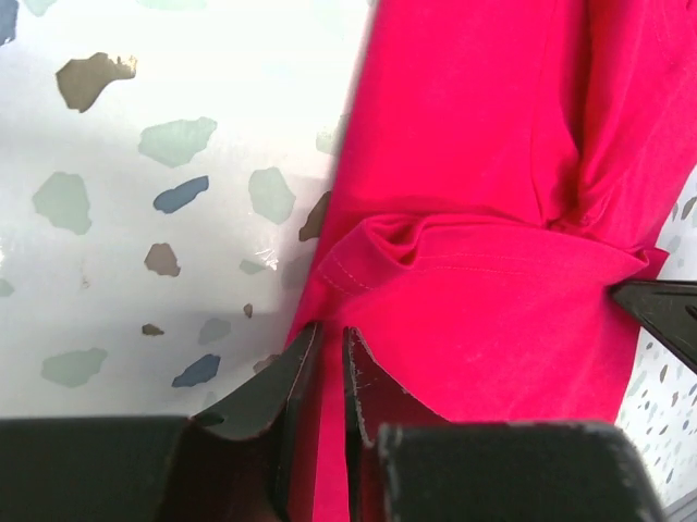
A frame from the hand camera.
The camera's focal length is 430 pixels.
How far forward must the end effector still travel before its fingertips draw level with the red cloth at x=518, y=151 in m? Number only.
0.069
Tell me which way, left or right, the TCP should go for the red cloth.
right
